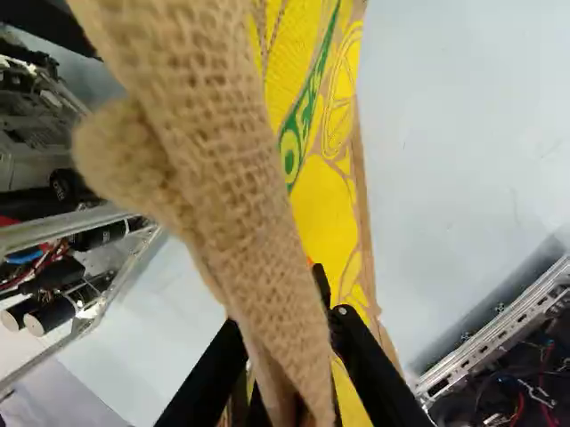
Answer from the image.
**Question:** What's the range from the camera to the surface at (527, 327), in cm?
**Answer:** 41.4 centimeters

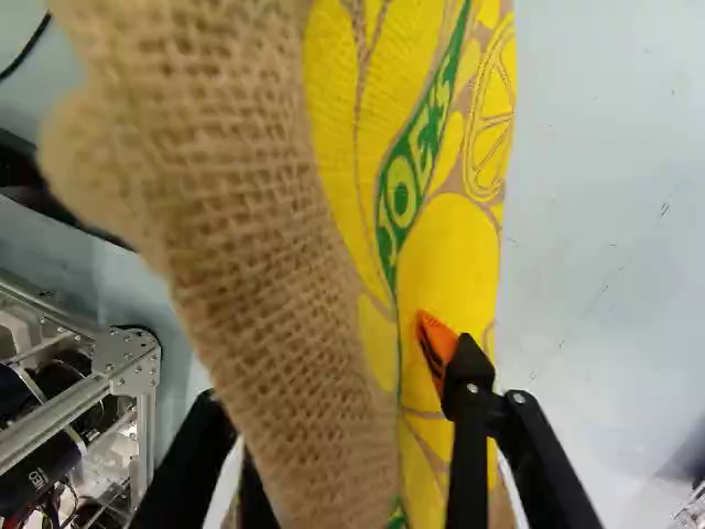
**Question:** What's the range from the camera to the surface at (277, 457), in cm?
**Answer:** 5.7 centimeters

